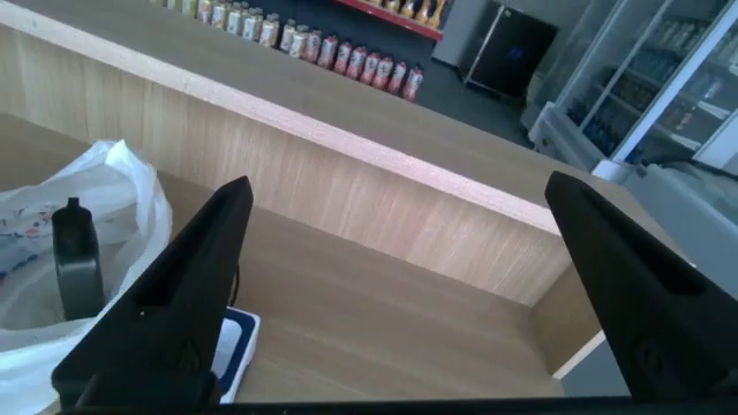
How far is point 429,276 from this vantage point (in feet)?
2.013

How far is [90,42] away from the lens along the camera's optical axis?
35.0cm

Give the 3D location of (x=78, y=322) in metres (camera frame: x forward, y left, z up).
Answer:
(0.318, 0.251, -0.105)

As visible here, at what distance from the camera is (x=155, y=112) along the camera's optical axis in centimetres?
55.6

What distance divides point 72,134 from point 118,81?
14.4 centimetres

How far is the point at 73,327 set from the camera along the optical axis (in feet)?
1.017

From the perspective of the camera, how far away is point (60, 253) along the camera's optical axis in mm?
320

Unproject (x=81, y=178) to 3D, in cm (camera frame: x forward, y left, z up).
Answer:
(42.1, 32.8, 2.7)

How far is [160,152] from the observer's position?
592 millimetres

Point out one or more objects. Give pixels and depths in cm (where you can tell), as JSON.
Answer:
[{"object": "scanner", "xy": [235, 339]}, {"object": "black bottle", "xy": [74, 271], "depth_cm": 32.3}, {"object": "bag", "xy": [115, 208]}]

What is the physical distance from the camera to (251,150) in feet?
1.824

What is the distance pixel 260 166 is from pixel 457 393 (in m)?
0.420

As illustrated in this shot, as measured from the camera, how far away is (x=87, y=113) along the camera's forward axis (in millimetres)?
578

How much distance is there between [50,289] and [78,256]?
0.133 m

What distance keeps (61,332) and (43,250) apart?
0.588 ft
